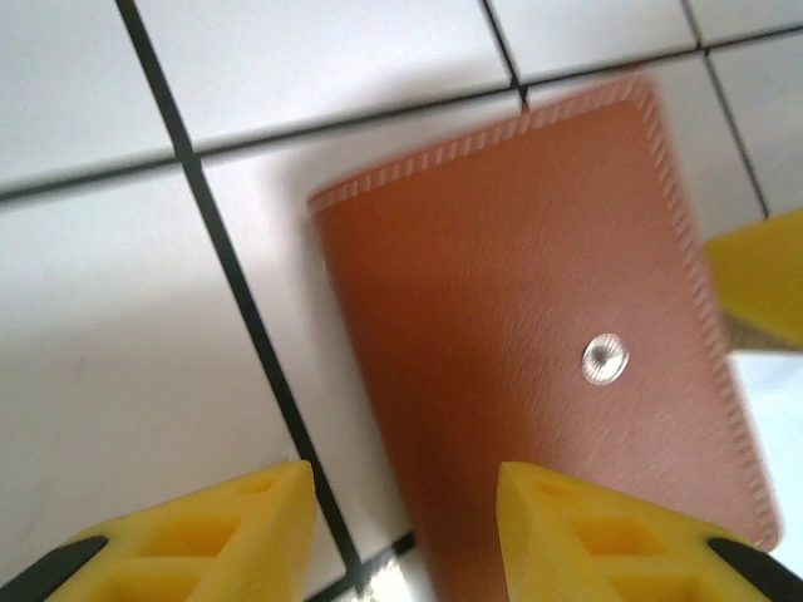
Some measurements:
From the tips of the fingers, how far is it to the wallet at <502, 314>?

4 cm.

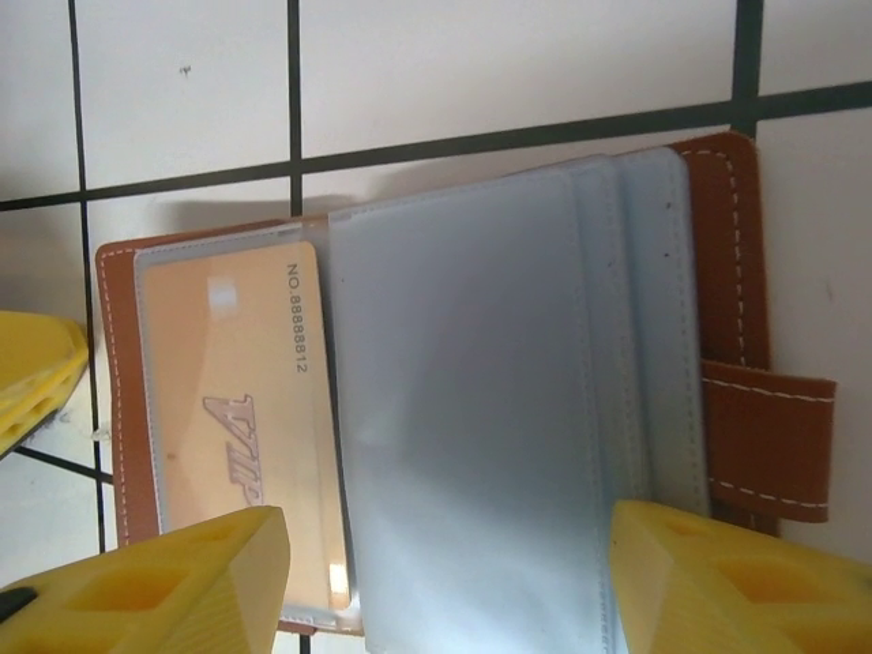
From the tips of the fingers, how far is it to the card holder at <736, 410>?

5 cm.

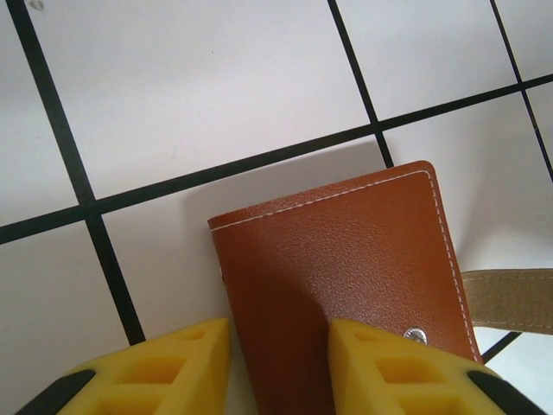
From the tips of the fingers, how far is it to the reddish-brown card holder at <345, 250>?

3 cm.

